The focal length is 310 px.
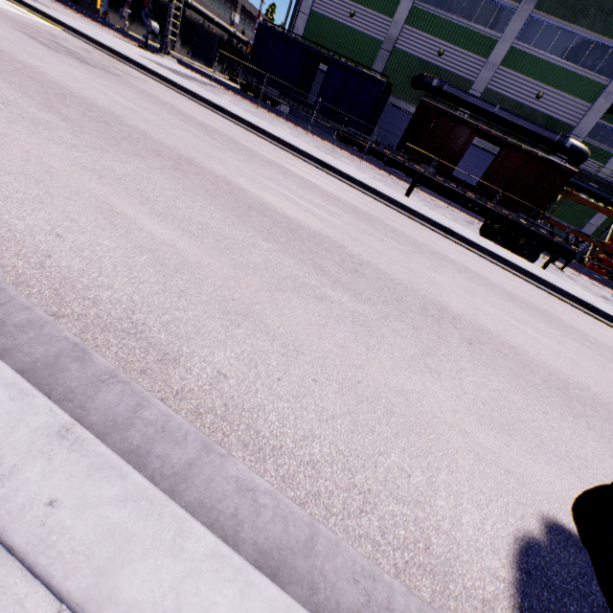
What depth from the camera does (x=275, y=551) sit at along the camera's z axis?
1.27 meters

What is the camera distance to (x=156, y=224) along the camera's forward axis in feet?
10.4

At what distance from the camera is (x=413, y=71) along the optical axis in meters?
25.0

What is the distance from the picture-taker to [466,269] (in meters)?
7.64

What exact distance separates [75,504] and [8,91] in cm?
639

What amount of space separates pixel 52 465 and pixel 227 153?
7.43m

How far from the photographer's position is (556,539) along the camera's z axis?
201 centimetres

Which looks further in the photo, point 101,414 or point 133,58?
point 133,58

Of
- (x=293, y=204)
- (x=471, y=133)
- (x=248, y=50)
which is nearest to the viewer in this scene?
(x=293, y=204)

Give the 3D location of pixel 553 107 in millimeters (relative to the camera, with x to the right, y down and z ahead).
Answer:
(18168, -14641, 22578)

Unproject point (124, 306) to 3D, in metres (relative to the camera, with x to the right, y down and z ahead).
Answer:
(-1.25, 0.00, 2.11)

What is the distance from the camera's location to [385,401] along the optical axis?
2.41 m

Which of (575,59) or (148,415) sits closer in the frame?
(148,415)

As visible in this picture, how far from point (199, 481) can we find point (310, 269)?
2.82 m

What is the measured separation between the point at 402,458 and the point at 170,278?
223 centimetres

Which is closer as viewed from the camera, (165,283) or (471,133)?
(165,283)

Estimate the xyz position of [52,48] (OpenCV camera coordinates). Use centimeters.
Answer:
(-733, -744, 884)

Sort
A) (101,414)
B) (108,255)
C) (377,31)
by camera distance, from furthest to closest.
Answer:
1. (377,31)
2. (108,255)
3. (101,414)

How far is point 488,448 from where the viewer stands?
8.07 ft

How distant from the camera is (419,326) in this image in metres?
3.80

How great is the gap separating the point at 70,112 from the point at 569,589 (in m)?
7.79

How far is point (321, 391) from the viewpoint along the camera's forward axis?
2.22m

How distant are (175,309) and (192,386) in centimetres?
71
